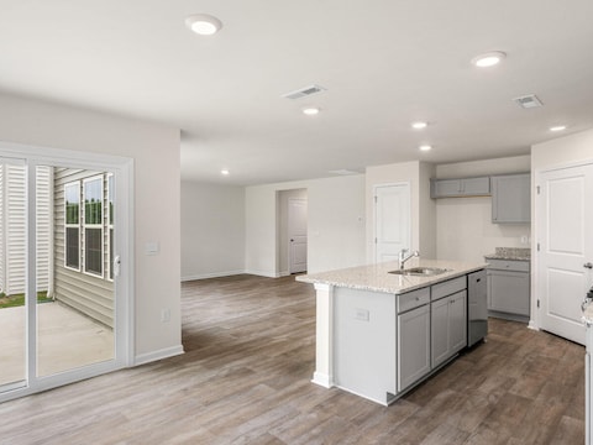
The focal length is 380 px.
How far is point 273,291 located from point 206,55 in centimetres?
582

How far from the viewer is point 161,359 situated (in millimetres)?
3819

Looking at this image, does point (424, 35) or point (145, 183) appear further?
point (145, 183)

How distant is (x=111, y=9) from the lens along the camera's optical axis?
1.81 meters

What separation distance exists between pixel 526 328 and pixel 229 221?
694cm

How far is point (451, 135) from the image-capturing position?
452 centimetres

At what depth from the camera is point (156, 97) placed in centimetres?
306

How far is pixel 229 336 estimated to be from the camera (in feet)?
15.1

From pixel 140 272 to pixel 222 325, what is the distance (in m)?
1.75

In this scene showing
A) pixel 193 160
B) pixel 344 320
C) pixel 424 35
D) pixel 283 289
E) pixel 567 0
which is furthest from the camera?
pixel 283 289

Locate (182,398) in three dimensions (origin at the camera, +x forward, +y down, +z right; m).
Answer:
(2.99, 1.39, -0.90)

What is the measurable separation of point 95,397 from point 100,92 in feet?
7.89

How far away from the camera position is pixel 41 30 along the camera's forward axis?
1987 millimetres

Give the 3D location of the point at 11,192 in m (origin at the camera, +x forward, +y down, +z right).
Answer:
(3.08, -0.25, -2.34)

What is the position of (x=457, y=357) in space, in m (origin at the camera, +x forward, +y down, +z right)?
(3.90, 1.37, 1.63)

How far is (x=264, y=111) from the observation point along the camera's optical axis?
351cm

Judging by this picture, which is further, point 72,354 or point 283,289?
point 283,289

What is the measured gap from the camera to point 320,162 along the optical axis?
6.54 meters

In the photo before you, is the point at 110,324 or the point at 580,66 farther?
the point at 110,324

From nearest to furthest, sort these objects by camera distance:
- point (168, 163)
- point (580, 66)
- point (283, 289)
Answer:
1. point (580, 66)
2. point (168, 163)
3. point (283, 289)

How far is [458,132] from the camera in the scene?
14.4 feet

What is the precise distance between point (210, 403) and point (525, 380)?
8.90 ft

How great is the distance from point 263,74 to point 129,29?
3.01 feet
